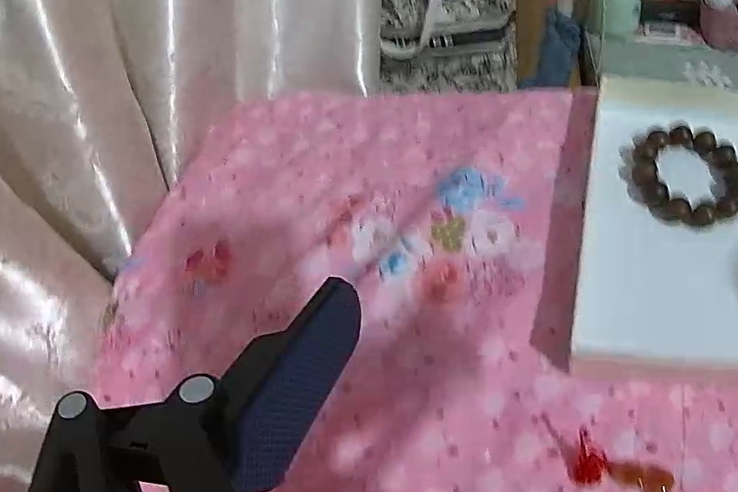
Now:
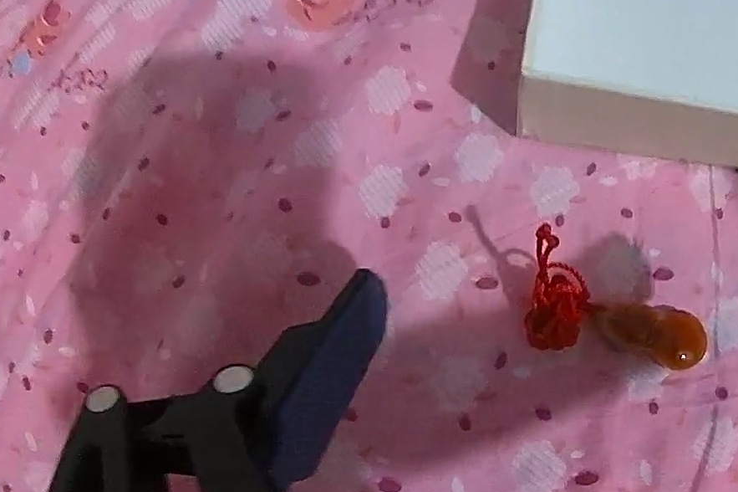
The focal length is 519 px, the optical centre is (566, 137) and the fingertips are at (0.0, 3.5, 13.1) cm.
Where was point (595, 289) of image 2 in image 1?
[611, 455]
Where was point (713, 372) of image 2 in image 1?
out of view
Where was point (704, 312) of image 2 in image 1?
[675, 467]
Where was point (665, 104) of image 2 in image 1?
[650, 362]
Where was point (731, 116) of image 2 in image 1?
[699, 369]
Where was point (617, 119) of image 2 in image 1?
[624, 368]
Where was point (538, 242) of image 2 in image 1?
[580, 435]
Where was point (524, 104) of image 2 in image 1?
[573, 363]
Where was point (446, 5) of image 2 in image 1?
[523, 295]
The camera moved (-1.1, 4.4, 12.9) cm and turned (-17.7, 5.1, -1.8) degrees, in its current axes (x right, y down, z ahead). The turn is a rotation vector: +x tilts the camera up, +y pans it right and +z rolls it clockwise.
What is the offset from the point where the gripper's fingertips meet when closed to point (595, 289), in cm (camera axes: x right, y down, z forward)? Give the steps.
In image 1: (611, 455)
Lens distortion: too large to triangulate
Depth ≈ 14.3 cm
Right of the camera = (x − centre x) × depth ÷ focal length = (595 − 566) × 14.3 ÷ 519 = 0.8 cm
Down from the camera = (y − centre y) × depth ÷ focal length = (289 − 137) × 14.3 ÷ 519 = 4.2 cm
Offset = (right, down, depth) − fingertips = (0.8, 4.2, 14.3) − (0.0, 3.5, 13.1) = (0.8, 0.7, 1.2) cm
Between the fingers? maybe
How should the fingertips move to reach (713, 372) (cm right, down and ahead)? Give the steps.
In image 1: out of view, so can't triangulate
Depth ≈ 13.4 cm
Right of the camera ≈ 4.2 cm
Down from the camera ≈ 6.8 cm
Offset = (right, down, depth) − fingertips = (4.2, 6.8, 13.4) − (0.0, 3.5, 13.1) = (4.2, 3.3, 0.3) cm
Between the fingers? no
